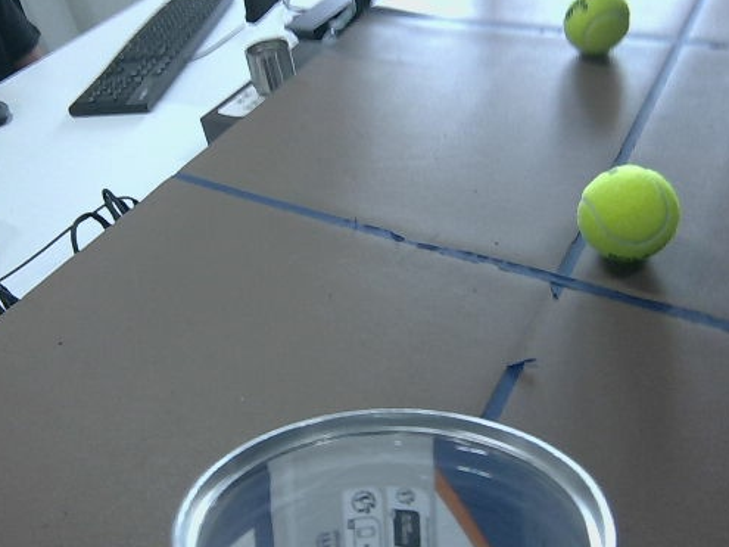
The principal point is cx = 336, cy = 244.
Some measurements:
Measured from the camera, what are the coordinates of the tennis ball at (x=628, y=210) along x right, y down, z forward? Please use m.
(0.200, -0.024, 0.470)
